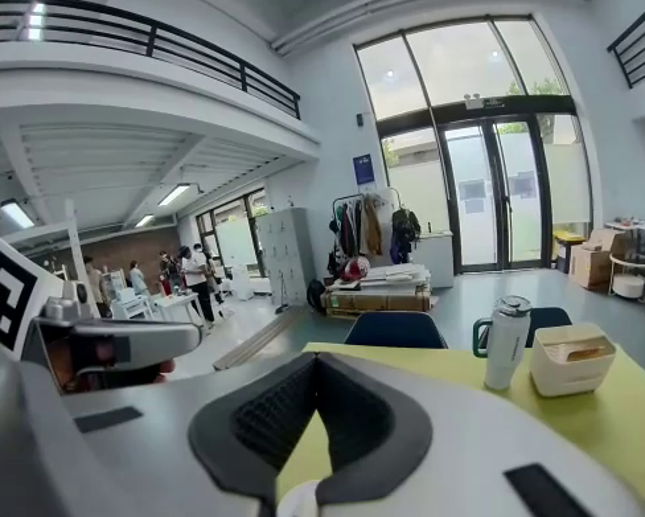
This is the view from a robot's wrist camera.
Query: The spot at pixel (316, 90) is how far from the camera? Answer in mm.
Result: 3026 mm
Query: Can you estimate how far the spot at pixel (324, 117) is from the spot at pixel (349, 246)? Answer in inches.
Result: 93.0 in
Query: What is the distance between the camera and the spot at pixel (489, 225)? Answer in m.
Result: 2.609 m
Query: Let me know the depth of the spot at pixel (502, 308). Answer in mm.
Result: 357 mm
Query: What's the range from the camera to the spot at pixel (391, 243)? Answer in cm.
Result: 282.7 cm
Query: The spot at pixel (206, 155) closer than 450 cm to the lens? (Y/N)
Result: Y
